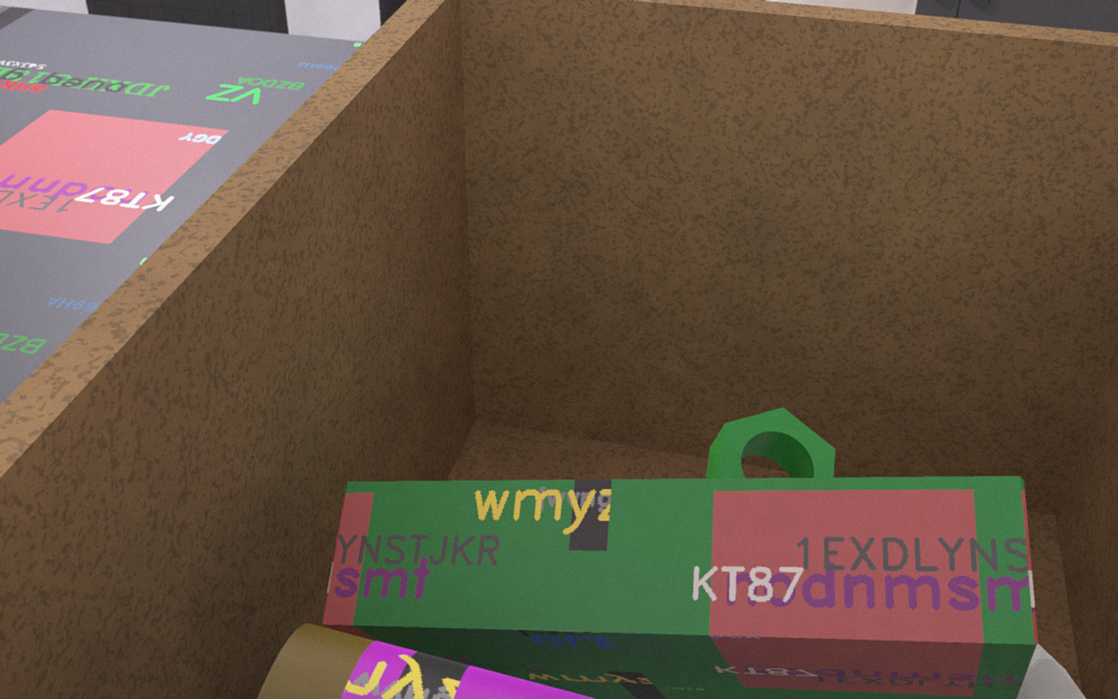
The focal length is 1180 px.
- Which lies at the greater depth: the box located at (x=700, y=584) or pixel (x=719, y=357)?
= pixel (x=719, y=357)
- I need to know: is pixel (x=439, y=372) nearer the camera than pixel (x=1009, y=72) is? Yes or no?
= No
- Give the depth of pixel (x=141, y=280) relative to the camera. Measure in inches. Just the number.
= 11.1
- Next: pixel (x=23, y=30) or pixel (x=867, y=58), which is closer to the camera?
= pixel (x=867, y=58)
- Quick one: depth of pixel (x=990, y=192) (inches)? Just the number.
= 17.9
